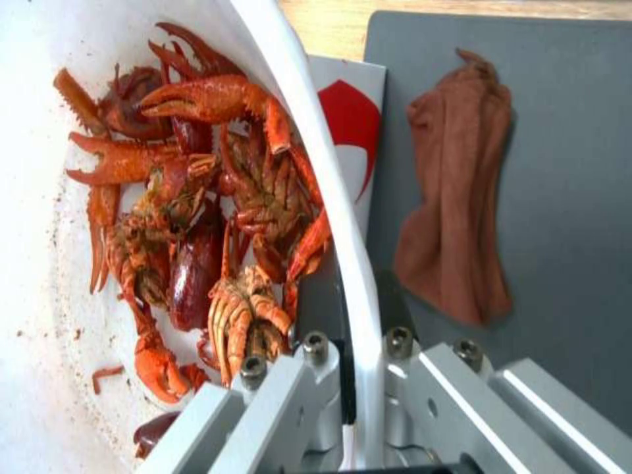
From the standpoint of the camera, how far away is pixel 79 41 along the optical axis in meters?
0.170

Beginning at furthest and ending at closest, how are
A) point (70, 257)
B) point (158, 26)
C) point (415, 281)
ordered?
point (415, 281)
point (70, 257)
point (158, 26)

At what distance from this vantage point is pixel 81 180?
200 millimetres

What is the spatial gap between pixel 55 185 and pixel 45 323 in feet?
0.226

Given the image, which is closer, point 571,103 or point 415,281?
point 571,103

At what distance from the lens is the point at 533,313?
32.8 centimetres

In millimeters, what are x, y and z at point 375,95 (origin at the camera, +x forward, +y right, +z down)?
(411, 76, -135)

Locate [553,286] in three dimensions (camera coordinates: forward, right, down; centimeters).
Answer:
(31.3, 23.4, 3.6)

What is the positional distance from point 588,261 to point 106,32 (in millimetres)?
393

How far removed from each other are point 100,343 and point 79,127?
108 mm

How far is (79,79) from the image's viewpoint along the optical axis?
0.182 meters

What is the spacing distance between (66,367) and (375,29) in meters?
0.423

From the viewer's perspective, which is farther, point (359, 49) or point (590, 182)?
point (359, 49)

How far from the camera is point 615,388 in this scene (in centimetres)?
28.7

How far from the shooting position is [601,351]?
29.1cm

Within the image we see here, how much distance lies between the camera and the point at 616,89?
267 millimetres

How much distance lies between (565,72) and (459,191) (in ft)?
0.384

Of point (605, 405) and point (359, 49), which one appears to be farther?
point (359, 49)

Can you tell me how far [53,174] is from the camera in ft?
0.657

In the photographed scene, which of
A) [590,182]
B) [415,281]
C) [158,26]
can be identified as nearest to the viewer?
[158,26]

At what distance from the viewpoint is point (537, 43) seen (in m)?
0.303

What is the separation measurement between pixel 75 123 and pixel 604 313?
42.8 cm

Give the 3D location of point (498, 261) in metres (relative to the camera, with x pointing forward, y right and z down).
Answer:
(0.347, 0.198, 0.020)
